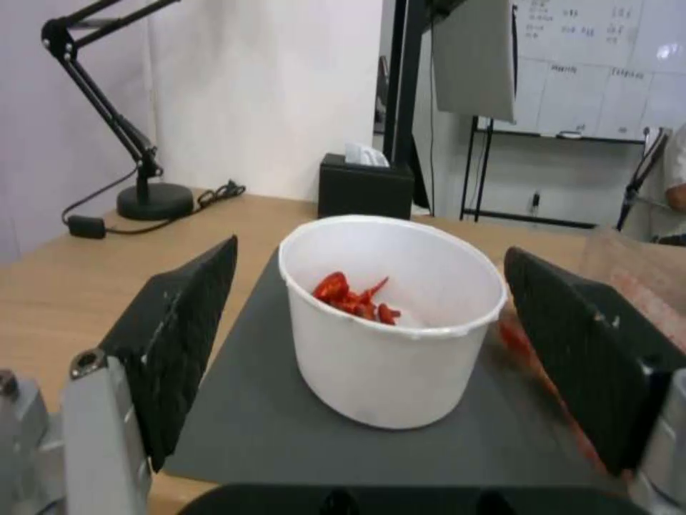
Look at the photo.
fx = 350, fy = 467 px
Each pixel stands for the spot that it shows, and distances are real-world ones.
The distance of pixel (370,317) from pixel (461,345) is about 0.130 m.
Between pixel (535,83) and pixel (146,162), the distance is 2.807 m.
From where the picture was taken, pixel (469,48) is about 1.710 m away.
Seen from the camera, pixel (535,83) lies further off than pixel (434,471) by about 2.330 m.
